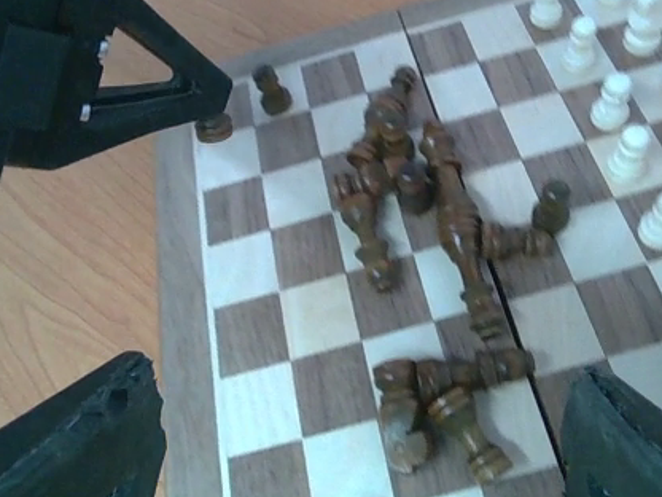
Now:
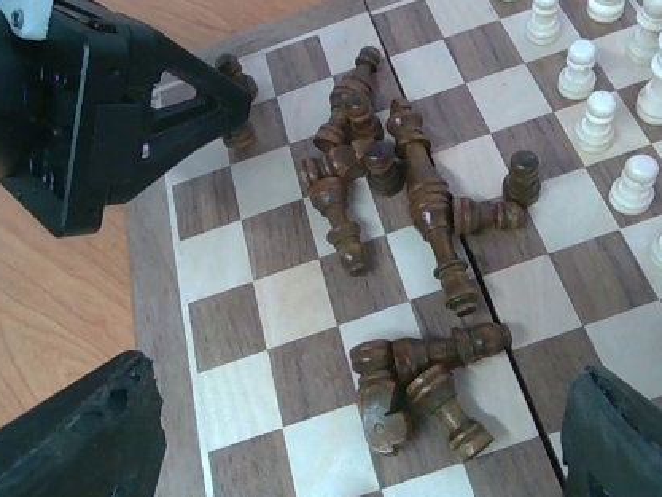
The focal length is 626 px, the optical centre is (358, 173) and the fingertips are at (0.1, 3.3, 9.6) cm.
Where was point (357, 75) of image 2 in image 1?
[392, 94]
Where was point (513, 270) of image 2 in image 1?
[538, 297]
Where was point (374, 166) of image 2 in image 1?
[406, 186]
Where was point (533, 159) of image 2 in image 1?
[565, 188]
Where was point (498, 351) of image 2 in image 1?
[521, 377]
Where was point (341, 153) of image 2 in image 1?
[373, 170]
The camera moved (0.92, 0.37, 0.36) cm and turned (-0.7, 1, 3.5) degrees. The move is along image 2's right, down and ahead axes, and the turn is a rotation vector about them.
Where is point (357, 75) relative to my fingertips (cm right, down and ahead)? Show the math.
In image 1: (392, 94)
Lens distortion: small
With the camera's turn undone = (392, 94) rotated by (0.7, -1, -3.5) degrees = (376, 85)
Parallax in x = 376 - 357 = 19 px
Pixels from centre = 376 - 358 = 18 px
Depth = (focal length × move right - pixels from centre × move ahead) / parallax = (626 × 0.92 - 18 × 0.36) / 19 = (575.92 - 6.48) / 19 = 569.44 / 19 = 30.0 cm
Right of the camera = (x - centre x) × depth / focal length = (357 - 358) × 30.0 / 626 = 0.0 cm
Down from the camera = (y - centre y) × depth / focal length = (75 - 173) × 30.0 / 626 = -4.7 cm
Offset = (right, down, depth) - fingertips = (0.0, -4.7, 30.0) - (0.1, 3.3, 9.6) = (-0.1, -8.0, 20.4) cm
Between the fingers? no
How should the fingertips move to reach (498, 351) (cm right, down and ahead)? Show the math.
In image 1: (521, 377)
Lens distortion: small
With the camera's turn undone = (521, 377) rotated by (0.7, -1, -3.5) degrees = (521, 358)
Parallax in x = 521 - 498 = 23 px
Pixels from centre = 521 - 358 = 163 px
Depth = (focal length × move right - pixels from centre × move ahead) / parallax = (626 × 0.92 - 163 × 0.36) / 23 = (575.92 - 58.68) / 23 = 517.24 / 23 = 22.5 cm
Right of the camera = (x - centre x) × depth / focal length = (498 - 358) × 22.5 / 626 = 5.0 cm
Down from the camera = (y - centre y) × depth / focal length = (351 - 173) × 22.5 / 626 = 6.4 cm
Offset = (right, down, depth) - fingertips = (5.0, 6.4, 22.5) - (0.1, 3.3, 9.6) = (4.9, 3.1, 12.9) cm
Between the fingers? no
